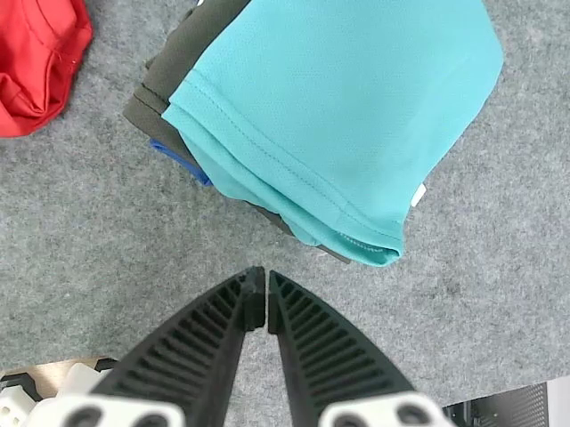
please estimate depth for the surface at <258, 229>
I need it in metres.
About 0.28 metres.
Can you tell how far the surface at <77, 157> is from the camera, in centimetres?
Looks like 25 centimetres.
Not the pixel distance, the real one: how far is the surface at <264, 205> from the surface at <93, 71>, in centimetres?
approx 14 centimetres
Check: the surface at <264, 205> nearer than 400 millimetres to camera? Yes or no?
yes
